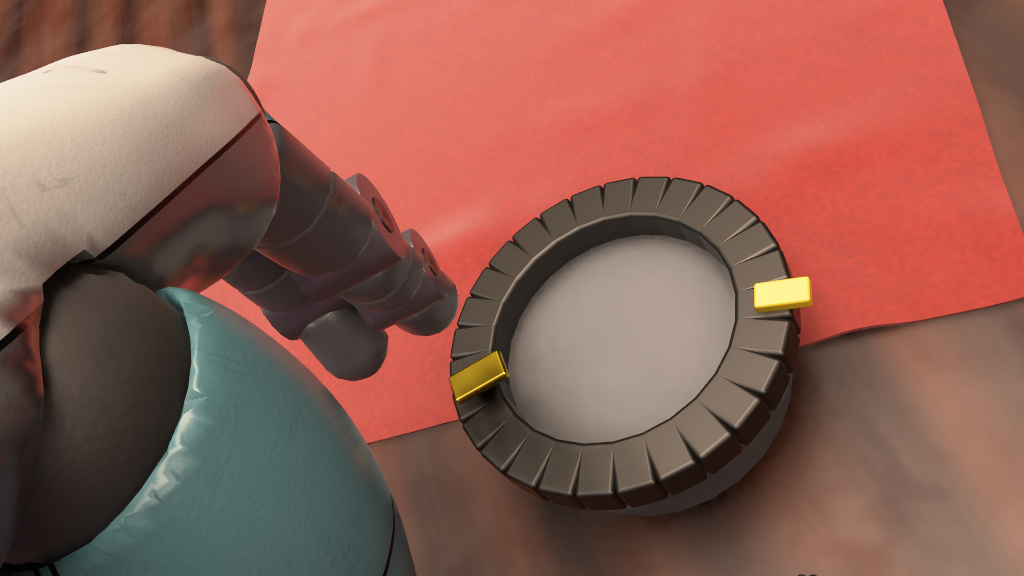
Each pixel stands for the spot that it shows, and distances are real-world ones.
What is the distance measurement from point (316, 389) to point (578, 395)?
187 mm

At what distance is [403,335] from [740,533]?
0.518 feet

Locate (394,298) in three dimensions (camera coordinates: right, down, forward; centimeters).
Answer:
(-2.7, 0.2, 22.4)

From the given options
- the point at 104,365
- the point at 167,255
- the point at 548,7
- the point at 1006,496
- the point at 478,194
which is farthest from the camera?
the point at 548,7

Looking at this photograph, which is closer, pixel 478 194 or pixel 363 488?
pixel 363 488

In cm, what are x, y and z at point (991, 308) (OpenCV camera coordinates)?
(14.0, 0.6, 28.0)

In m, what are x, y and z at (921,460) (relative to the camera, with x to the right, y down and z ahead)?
(0.114, 0.048, 0.266)

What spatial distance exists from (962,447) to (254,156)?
0.21m

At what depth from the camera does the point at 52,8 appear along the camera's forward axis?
28.44 inches

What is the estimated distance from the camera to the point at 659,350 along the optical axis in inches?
11.23

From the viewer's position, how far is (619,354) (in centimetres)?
29.1

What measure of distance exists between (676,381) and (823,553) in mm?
62

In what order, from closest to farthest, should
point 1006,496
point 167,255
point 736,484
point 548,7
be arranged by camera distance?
point 167,255 < point 1006,496 < point 736,484 < point 548,7

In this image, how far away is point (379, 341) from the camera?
0.26 meters

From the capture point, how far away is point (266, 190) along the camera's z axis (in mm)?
140

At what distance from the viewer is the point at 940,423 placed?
0.883 feet

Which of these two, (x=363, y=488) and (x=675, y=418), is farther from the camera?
(x=675, y=418)

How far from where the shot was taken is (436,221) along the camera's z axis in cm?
40.5

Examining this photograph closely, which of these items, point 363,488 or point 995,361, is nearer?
point 363,488

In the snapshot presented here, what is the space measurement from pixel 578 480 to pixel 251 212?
150 mm

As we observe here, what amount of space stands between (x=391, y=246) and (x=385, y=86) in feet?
0.94

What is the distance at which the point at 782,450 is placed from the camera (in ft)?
0.94

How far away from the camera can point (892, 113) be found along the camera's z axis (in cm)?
32.9
